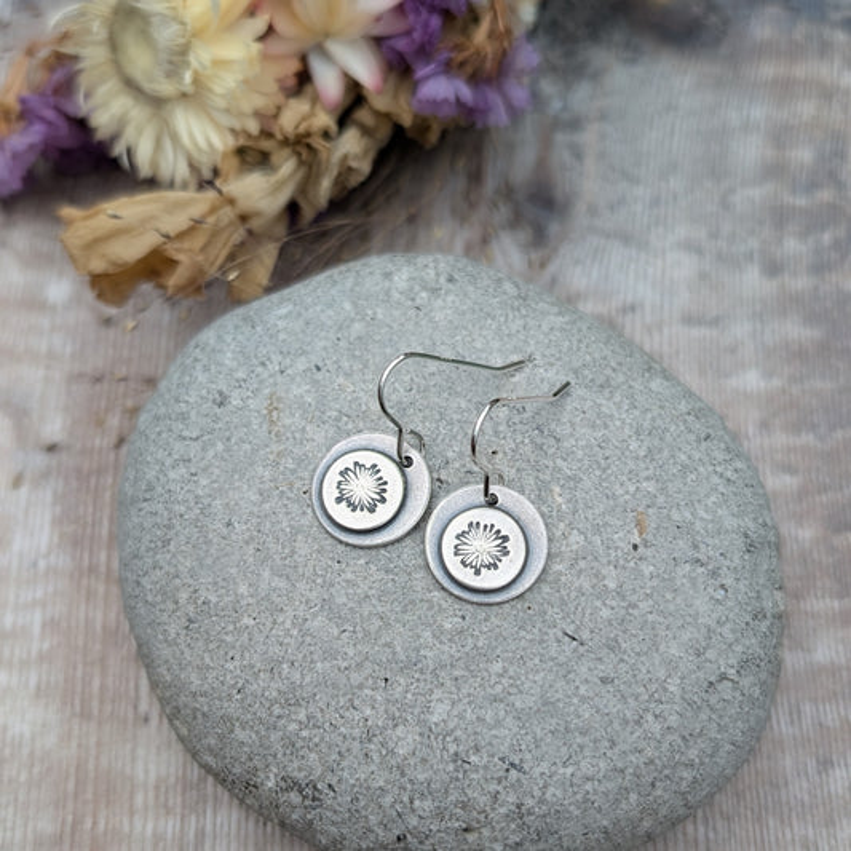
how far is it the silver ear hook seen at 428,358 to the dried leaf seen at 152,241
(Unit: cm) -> 4 cm
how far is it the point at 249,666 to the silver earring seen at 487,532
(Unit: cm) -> 3 cm
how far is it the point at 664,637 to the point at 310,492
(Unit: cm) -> 4 cm
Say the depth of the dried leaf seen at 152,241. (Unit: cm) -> 21 cm
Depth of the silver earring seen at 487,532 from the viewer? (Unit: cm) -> 19 cm
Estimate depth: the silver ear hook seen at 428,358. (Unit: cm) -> 20 cm
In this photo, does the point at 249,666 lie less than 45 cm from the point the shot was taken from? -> yes
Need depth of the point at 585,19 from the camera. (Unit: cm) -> 26 cm
